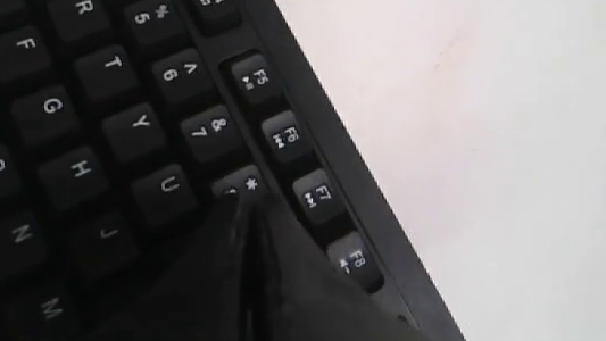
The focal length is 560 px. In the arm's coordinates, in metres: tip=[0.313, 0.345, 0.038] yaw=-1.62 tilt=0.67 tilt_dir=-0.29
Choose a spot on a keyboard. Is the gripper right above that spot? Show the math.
Keyboard: pixel (94, 83)
Spot straight below the gripper: (227, 265)
Error right in the picture ≈ -0.037 m
Error up in the picture ≈ 0.047 m
Picture right, in the arm's axes = (cos(yaw), sin(yaw)) = (cos(-1.62), sin(-1.62)) = (-0.049, -0.999)
Picture up, in the arm's axes = (-sin(yaw), cos(yaw)) = (0.999, -0.049)
Move = error right × picture right + error up × picture up = -0.037 × (-0.049, -0.999) + 0.047 × (0.999, -0.049) = (0.049, 0.035) m
Goal = tip + move = (0.313, 0.345) + (0.049, 0.035) = (0.362, 0.380) m
Distance to move = √(0.049² + 0.035²) = 0.060 m
Lined up (within 0.02 m)? 0.060 ≥ 0.02, so no
